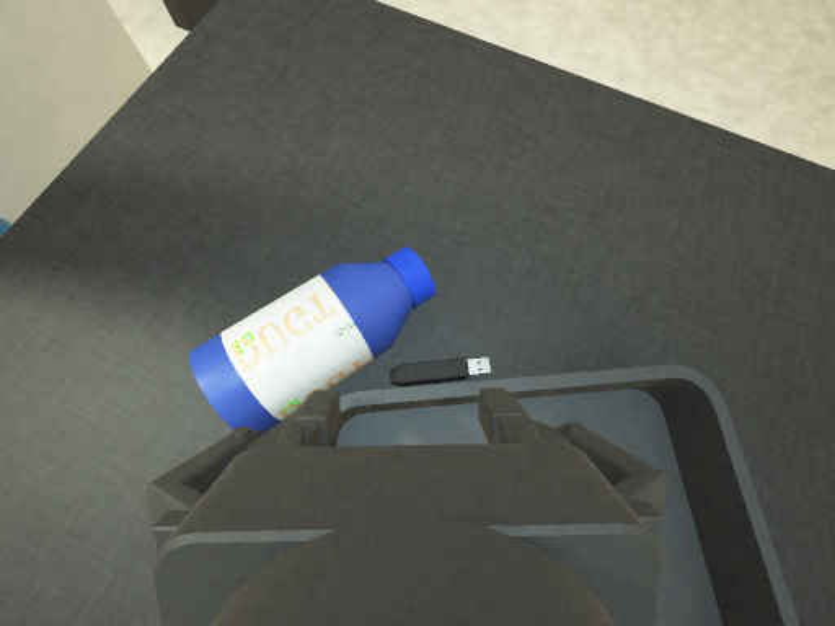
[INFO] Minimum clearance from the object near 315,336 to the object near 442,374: 1.0 cm
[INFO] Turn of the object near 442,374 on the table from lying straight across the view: 7 deg
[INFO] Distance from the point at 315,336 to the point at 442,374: 6.9 cm
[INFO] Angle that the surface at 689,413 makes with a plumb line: 0 deg
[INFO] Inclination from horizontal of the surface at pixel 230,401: 28 deg
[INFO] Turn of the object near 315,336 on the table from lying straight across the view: 35 deg
